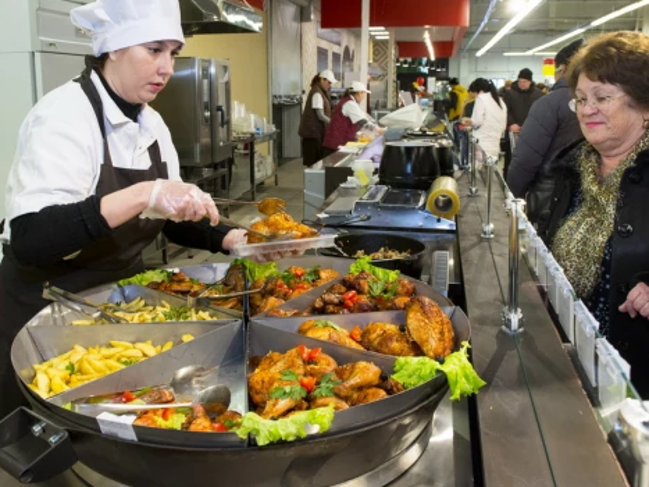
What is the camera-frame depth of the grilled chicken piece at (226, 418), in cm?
116.5
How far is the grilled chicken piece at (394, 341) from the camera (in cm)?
144.4
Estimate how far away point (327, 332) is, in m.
1.47
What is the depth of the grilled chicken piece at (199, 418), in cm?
114.6
